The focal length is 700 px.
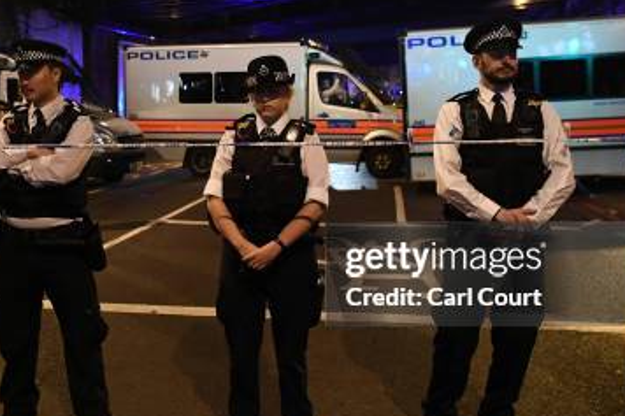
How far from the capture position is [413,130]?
13237 millimetres

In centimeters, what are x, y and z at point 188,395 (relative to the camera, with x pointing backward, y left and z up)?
(-420, 74, -111)

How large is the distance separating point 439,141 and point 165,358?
2.49 metres

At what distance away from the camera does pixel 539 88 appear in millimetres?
12754

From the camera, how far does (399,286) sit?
13.7 ft

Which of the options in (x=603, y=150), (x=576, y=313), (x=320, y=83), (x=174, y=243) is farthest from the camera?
(x=320, y=83)

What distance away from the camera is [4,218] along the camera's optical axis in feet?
11.2

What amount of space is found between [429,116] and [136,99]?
7137 mm

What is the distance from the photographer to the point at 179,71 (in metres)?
15.9

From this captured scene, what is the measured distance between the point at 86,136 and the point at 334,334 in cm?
267

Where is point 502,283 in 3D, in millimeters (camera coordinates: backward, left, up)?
(-3573, -908, -357)

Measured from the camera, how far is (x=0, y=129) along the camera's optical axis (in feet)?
11.1

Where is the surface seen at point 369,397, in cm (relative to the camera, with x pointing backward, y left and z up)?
(-427, -32, -110)

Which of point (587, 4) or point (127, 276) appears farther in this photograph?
point (587, 4)

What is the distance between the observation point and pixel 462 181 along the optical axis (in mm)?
3445

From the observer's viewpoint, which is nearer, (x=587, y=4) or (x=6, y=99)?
(x=6, y=99)

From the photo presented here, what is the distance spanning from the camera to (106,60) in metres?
29.1

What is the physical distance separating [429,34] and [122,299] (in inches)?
332

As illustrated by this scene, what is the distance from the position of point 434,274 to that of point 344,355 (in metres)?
1.45

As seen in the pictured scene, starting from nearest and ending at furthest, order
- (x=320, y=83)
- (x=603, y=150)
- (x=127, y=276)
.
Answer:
(x=127, y=276)
(x=603, y=150)
(x=320, y=83)

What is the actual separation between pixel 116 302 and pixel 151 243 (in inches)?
102

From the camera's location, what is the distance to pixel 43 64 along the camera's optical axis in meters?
3.42

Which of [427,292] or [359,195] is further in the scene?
[359,195]
